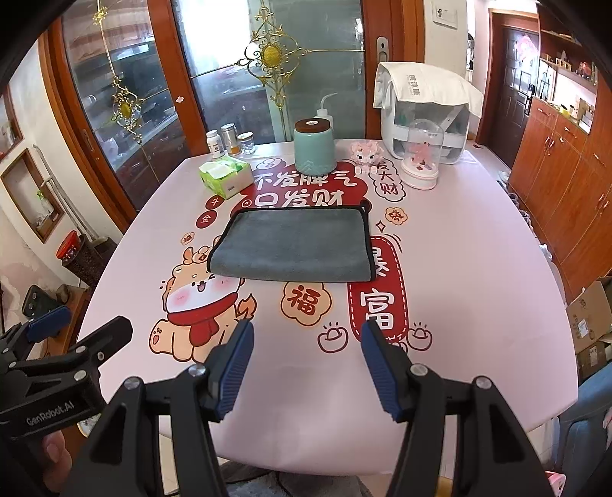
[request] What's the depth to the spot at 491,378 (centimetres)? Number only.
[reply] 24.9
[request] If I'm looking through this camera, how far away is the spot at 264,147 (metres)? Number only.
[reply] 0.750
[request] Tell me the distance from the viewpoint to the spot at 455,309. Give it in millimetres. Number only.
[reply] 329
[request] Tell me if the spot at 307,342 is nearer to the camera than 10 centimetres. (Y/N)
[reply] N.
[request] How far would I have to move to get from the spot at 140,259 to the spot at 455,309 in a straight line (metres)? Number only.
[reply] 0.684
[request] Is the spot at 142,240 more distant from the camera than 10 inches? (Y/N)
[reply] Y.
